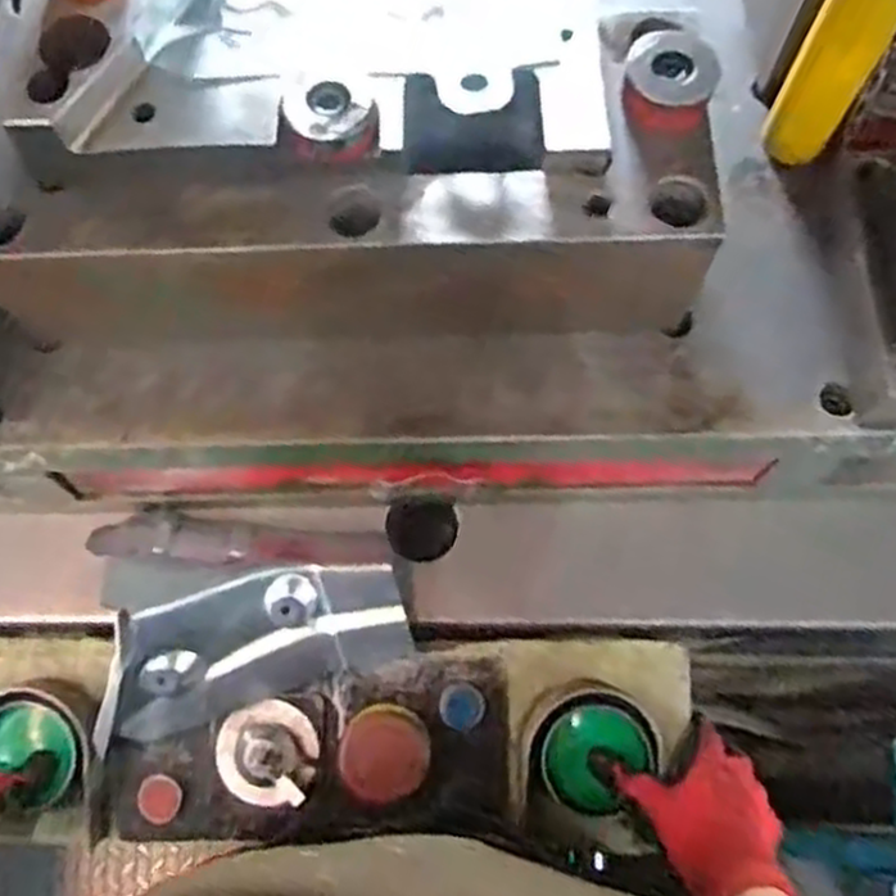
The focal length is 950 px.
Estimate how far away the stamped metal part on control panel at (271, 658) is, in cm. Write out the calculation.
Edge pixels: (101, 704), (402, 602)
Physical size ≈ 20.8 cm
Apparent size = √((402 − 101)² + (704 − 602)²) = 318 px
Distance from the camera = focal length × physical size / apparent size = 950 × 20.8 / 318 = 62.1 cm
